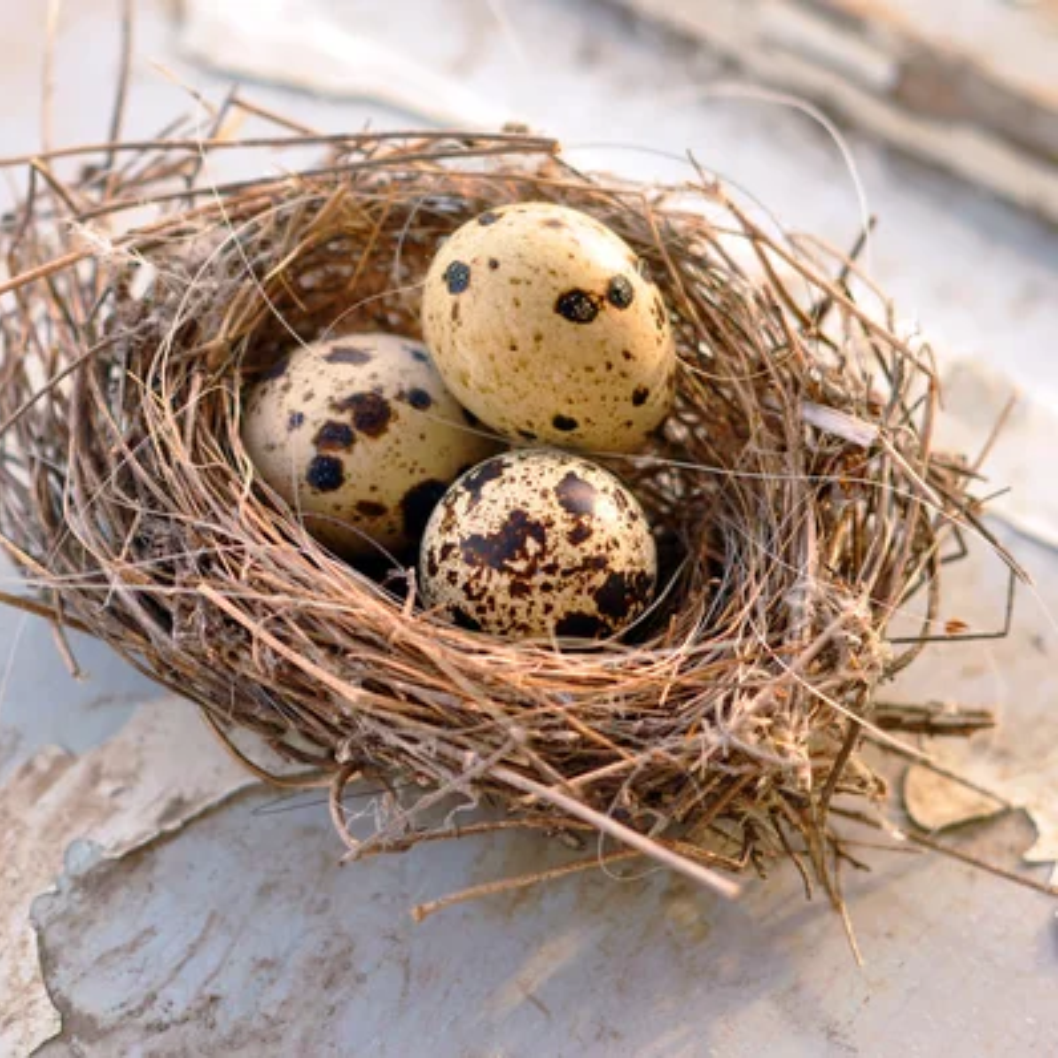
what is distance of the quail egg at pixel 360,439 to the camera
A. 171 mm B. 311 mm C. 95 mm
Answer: B
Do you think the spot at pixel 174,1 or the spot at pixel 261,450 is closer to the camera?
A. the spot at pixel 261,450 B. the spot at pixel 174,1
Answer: A
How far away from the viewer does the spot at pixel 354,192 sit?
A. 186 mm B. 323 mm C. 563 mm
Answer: B
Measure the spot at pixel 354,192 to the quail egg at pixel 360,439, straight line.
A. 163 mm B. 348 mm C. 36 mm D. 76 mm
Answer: C
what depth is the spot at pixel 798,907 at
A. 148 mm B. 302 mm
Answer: B
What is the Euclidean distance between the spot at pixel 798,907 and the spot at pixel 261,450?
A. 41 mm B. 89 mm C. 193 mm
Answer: B
